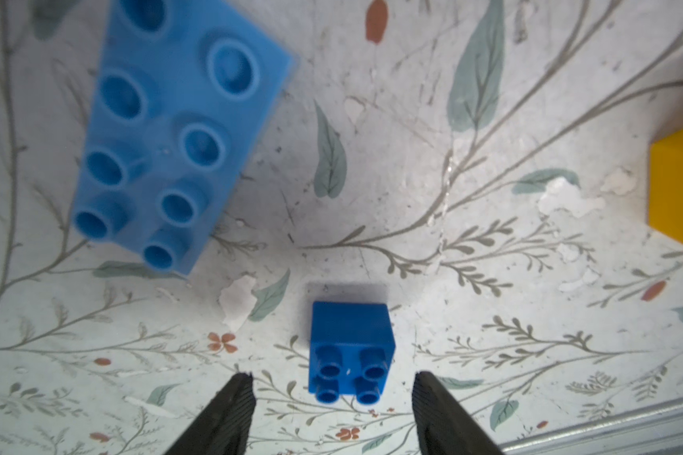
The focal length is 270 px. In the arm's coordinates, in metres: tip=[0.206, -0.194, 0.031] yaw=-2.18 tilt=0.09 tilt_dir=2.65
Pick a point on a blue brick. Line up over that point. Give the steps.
Blue brick: at (351, 331)
Going straight down, the gripper lands at: (339, 372)
Gap right in the image ≈ 0.005 m
Gap up in the image ≈ 0.013 m
Image right, in the arm's axes = (cos(yaw), sin(yaw)) = (cos(-2.18), sin(-2.18)) = (-0.572, -0.820)
Image up, in the arm's axes = (-sin(yaw), cos(yaw)) = (0.820, -0.572)
Move = gap right · image right + gap up · image up = 0.005 · (-0.572, -0.820) + 0.013 · (0.820, -0.572) = (0.008, -0.012) m
New position = tip + move = (0.206, -0.194) + (0.008, -0.012) = (0.214, -0.206) m
Distance to move = √(0.008² + (-0.012)²) = 0.014 m
Lined up already (within 0.02 m)? 0.014 < 0.02, so yes
